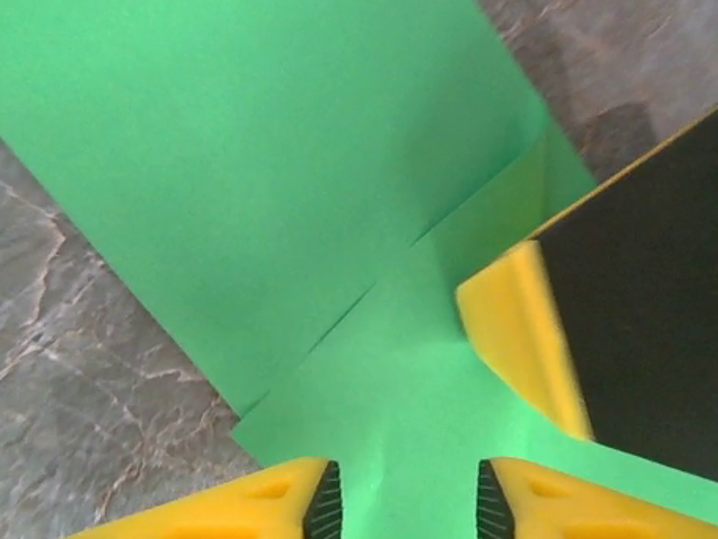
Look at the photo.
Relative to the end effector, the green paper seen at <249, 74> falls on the left.
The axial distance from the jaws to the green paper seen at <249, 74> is 5.6 centimetres.
